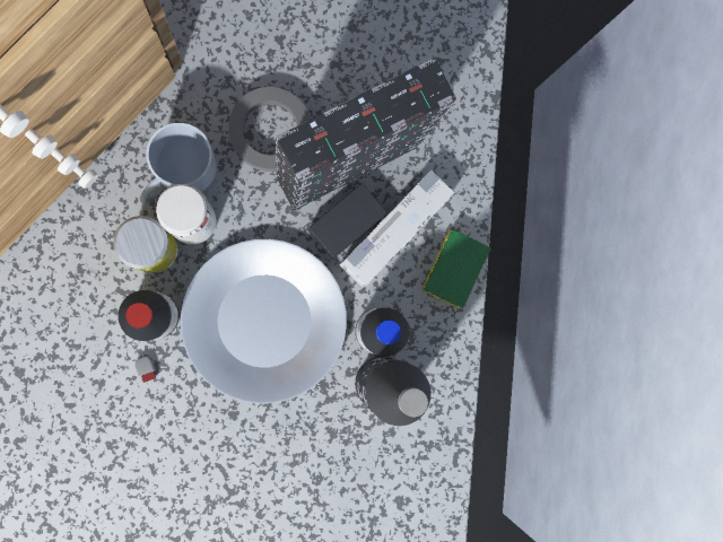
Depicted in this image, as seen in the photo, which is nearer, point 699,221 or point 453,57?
point 699,221

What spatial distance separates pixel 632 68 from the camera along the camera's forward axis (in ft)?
4.555

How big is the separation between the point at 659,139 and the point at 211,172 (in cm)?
62.3

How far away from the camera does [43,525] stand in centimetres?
120.8

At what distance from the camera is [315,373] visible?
1.233 metres

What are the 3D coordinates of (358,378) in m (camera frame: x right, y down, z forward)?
(-0.004, 0.145, 1.211)

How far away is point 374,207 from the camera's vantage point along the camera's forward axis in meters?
1.238

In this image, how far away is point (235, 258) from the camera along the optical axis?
1234 mm

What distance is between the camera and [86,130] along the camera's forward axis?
3.618ft

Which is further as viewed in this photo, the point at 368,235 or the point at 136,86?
the point at 368,235

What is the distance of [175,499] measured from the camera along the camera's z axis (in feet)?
4.021

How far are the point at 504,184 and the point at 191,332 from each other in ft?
3.075

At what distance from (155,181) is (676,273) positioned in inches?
27.05

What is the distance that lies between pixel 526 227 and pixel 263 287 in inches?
32.90

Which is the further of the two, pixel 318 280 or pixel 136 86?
pixel 318 280

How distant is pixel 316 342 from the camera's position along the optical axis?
1.246 m

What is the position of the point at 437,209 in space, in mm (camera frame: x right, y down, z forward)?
(105, -85, 1241)
